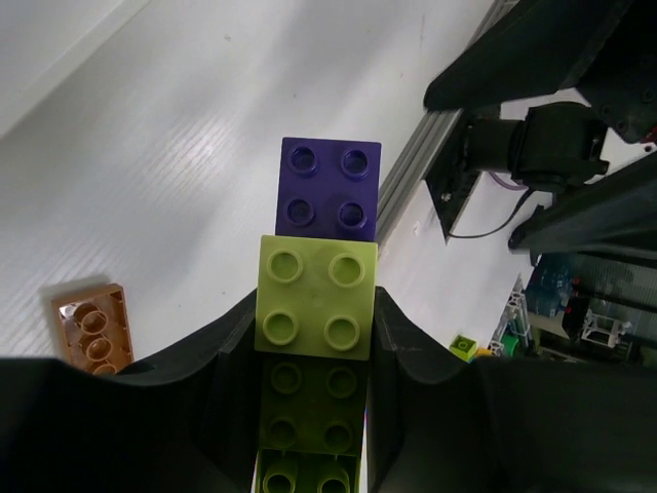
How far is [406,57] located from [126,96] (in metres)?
0.268

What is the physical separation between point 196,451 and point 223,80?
8.85 inches

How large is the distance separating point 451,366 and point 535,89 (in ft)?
0.501

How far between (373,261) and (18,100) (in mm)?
169

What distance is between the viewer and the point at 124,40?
196 mm

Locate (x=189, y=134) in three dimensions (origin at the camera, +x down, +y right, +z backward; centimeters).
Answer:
(-6.7, -8.1, -23.3)

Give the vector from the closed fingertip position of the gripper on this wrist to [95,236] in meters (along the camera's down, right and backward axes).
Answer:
(-0.024, -0.114, -0.057)

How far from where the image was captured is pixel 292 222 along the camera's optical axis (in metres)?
0.123

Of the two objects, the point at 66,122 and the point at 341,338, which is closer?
the point at 341,338

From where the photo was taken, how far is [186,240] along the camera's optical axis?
0.247 metres

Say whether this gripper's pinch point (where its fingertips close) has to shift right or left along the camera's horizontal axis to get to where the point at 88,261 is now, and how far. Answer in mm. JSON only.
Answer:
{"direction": "left", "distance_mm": 118}

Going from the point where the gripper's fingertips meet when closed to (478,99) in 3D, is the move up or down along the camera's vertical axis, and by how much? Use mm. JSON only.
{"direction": "up", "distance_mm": 81}

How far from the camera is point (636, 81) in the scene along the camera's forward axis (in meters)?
0.158

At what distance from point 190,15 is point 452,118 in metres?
0.326

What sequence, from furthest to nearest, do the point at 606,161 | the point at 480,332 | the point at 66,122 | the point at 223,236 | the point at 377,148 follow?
the point at 480,332 → the point at 606,161 → the point at 223,236 → the point at 66,122 → the point at 377,148

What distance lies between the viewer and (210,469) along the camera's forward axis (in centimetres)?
7.5

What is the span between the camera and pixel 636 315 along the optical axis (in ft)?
13.684

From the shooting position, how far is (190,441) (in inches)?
2.50

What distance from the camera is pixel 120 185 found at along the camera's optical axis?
21.0cm

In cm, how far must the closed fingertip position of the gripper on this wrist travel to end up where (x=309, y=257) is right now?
4.4

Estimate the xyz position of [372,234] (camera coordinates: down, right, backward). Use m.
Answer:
(-0.005, 0.014, -0.126)

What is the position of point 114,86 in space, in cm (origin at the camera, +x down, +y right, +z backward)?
(-8.1, -10.6, -19.7)

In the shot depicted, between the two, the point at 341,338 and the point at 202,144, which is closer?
the point at 341,338

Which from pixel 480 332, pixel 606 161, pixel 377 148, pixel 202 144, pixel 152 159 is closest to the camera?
pixel 377 148

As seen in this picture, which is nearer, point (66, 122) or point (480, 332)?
point (66, 122)

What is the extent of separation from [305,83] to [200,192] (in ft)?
0.375

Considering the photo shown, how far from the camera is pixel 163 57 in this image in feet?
0.694
